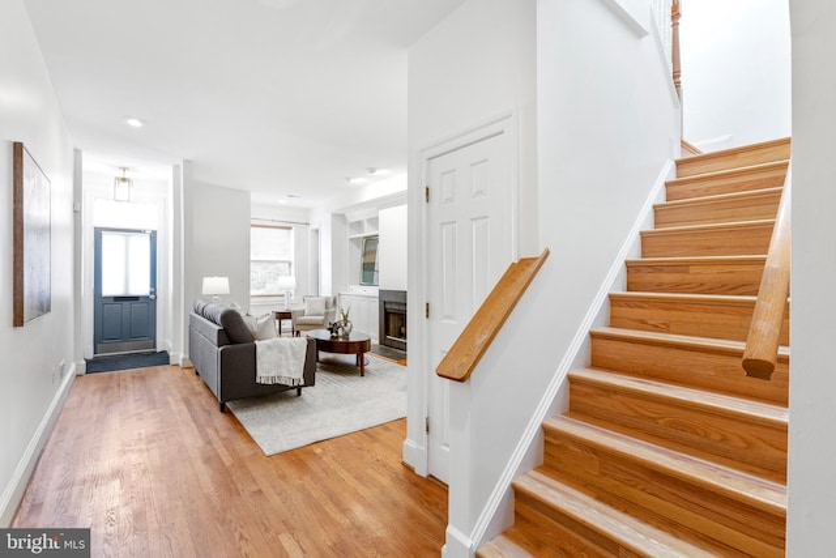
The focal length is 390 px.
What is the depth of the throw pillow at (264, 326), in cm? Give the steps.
Edges: (265, 315), (269, 339)
Physical size: about 24.8 cm
Apparent size = sqrt((269 - 265)^2 + (339 - 315)^2) = 24 px
Depth = focal length * physical size / apparent size = 390 * 24.8 / 24 = 403.0 cm
